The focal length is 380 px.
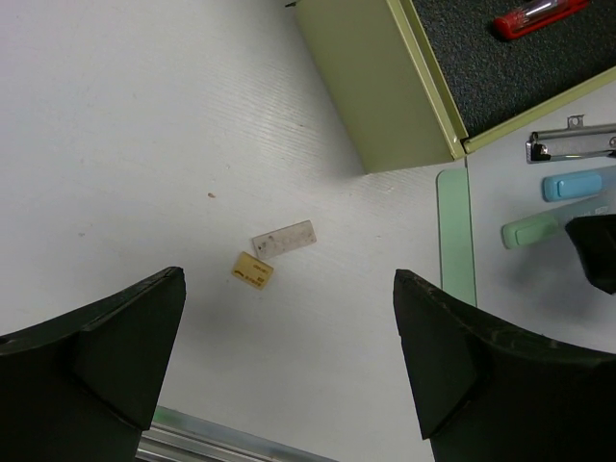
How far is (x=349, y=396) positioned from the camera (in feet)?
1.212

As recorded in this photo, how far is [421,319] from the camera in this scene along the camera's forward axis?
11.4 centimetres

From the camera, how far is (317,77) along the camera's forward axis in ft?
1.087

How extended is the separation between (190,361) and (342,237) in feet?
0.605

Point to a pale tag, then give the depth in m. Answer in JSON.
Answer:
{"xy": [283, 239], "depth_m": 0.339}

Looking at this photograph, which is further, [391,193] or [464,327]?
[391,193]

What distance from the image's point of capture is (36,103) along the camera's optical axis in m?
0.319

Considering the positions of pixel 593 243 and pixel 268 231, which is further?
pixel 268 231

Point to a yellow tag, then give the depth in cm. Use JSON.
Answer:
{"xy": [253, 270], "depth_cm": 33.9}

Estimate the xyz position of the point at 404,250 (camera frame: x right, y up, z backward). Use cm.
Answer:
(9.8, -1.5, -35.5)

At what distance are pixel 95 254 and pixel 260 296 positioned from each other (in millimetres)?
153

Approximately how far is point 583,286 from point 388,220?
210mm

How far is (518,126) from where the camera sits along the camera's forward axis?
6.76 inches

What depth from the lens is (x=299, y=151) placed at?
1.110 feet

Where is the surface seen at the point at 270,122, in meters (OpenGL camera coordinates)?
(-0.026, 0.099, -0.334)

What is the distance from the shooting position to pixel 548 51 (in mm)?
194

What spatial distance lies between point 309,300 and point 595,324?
0.290 meters

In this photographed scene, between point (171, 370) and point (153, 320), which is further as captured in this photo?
point (171, 370)

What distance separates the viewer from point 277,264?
1.145 feet
